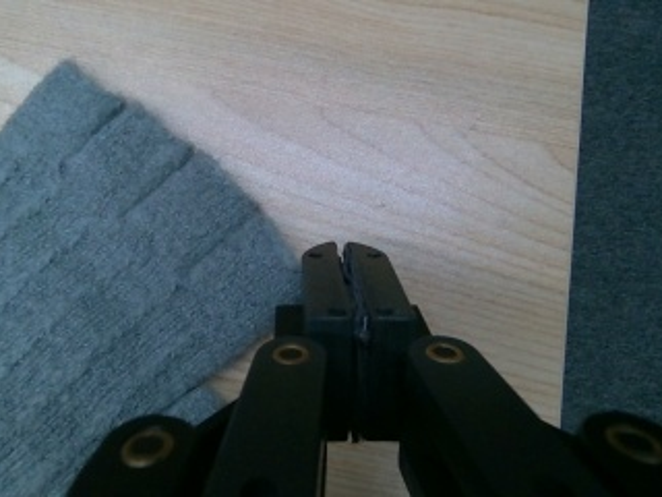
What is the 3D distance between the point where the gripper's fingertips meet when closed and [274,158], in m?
0.037

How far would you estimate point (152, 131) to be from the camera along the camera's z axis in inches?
4.76

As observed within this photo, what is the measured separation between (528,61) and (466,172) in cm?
3.9

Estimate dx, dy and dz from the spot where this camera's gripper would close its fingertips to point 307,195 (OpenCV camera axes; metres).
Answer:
(-0.008, -0.021, 0.009)

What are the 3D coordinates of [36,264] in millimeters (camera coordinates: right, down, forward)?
(-64, 3, 93)

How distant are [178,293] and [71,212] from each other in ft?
0.097

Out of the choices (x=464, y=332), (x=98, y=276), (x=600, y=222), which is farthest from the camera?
(x=600, y=222)

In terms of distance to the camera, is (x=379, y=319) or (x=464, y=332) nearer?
(x=379, y=319)

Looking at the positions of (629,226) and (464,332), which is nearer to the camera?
(464,332)

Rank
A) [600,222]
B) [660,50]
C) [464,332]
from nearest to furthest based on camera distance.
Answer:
[464,332], [600,222], [660,50]

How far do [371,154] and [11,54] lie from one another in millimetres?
107

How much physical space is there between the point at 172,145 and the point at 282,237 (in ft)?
0.141

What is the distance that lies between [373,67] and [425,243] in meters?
0.052

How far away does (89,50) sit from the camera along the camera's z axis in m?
0.124

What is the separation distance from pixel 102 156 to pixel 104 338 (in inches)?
1.60

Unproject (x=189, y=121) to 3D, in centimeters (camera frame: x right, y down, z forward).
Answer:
(-4.0, -3.6, 12.3)

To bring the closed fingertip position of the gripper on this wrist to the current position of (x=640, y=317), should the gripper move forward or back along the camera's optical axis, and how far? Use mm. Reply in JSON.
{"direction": "forward", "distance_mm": 572}

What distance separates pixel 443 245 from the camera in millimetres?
122

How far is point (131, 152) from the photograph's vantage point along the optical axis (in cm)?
11.2

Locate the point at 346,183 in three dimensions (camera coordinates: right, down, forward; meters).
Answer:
(0.004, -0.018, 0.123)

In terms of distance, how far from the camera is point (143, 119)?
0.398 ft

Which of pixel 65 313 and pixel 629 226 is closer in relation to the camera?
pixel 65 313

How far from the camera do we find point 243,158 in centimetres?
12.2

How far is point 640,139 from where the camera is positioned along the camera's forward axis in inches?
28.58

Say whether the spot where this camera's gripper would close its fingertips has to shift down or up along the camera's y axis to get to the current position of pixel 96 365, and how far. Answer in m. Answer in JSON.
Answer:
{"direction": "down", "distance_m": 0.018}

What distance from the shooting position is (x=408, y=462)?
7.2cm

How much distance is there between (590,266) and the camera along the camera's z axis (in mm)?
691
